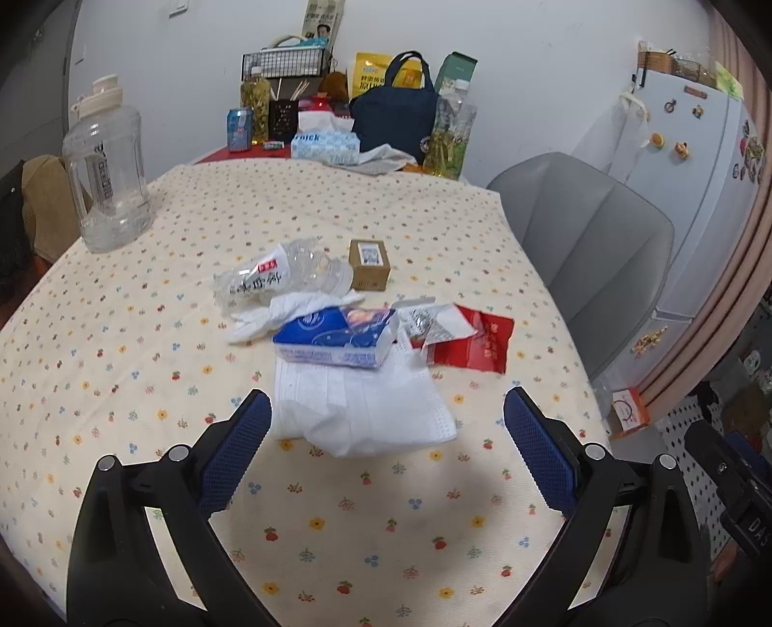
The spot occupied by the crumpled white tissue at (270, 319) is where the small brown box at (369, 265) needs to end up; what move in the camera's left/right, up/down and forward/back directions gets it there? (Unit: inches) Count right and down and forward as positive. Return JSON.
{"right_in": -2.4, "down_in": 1.7, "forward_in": -2.4}
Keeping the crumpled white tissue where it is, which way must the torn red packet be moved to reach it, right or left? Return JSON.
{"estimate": "left"}
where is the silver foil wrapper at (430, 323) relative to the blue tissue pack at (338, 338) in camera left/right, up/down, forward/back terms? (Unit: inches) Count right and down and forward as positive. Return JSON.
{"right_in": 2.2, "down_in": -0.3, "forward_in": 0.3}
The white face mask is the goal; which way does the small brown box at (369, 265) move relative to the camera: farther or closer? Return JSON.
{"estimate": "closer"}
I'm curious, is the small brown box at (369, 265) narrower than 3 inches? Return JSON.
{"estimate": true}
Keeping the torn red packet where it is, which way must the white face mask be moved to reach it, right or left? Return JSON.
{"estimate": "right"}
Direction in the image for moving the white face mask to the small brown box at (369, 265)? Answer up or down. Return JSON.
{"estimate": "up"}
